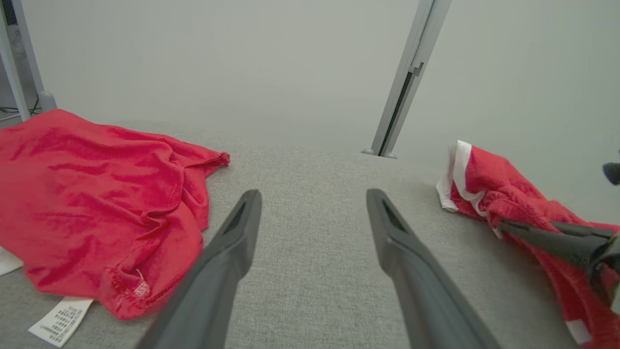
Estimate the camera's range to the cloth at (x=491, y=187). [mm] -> 287mm
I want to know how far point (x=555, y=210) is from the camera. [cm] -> 25.1cm
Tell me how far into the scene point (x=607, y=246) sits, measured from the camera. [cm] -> 18.6cm
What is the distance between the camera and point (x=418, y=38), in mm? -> 647mm
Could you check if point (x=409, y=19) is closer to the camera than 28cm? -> no
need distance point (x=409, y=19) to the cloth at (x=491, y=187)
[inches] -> 20.4in
